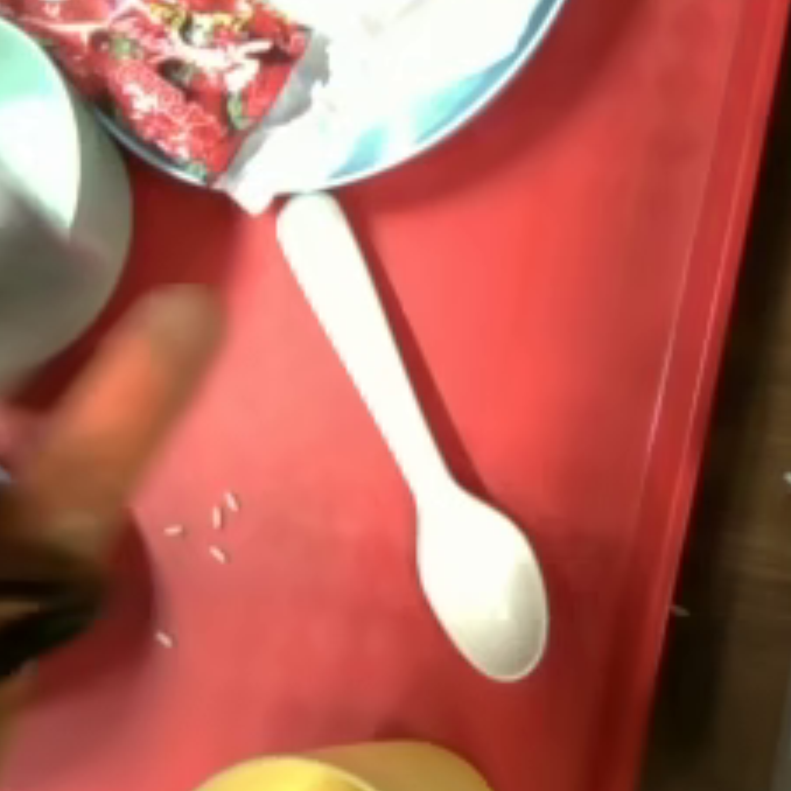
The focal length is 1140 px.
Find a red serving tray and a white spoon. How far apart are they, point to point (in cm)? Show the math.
Red serving tray: at (551, 232), depth ≈ 33.2 cm
White spoon: at (474, 554), depth ≈ 31.8 cm
Difference in the image plane ≈ 9.5 cm
Depth difference = 33.2 − 31.8 = 1.4 cm
Total distance = √(difference in the image plane² + depth difference²) = √(9.5² + 1.4²) = 9.6 cm
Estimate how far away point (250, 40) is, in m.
0.34
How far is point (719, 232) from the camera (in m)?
0.31
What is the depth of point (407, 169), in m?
0.35
